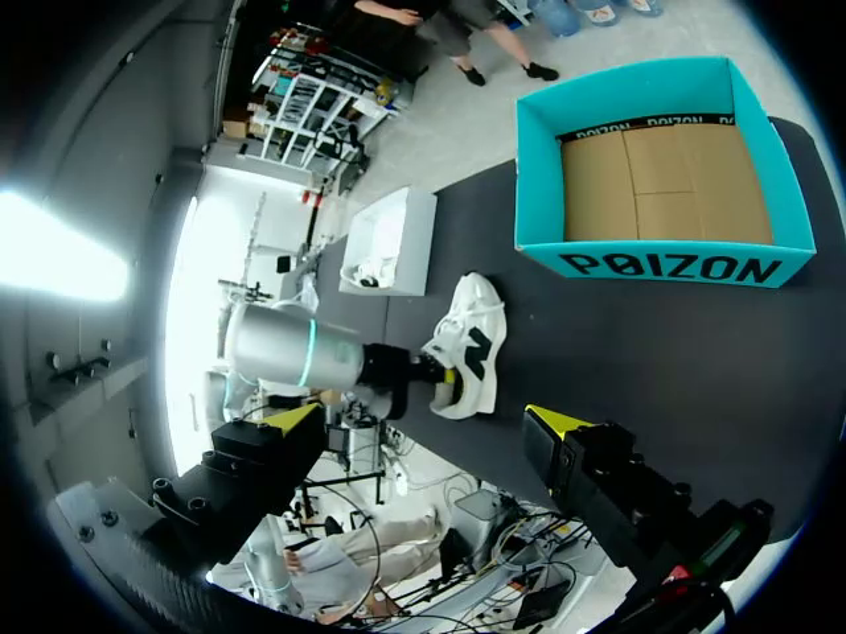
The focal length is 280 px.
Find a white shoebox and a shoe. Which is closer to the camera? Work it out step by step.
White shoebox: at (372, 241), depth ~ 99.9 cm
Shoe: at (465, 344), depth ~ 49.8 cm
Compare the depths: 49.8 < 99.9
Answer: shoe
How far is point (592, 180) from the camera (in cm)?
39.1
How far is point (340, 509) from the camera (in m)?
2.851
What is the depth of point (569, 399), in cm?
40.3
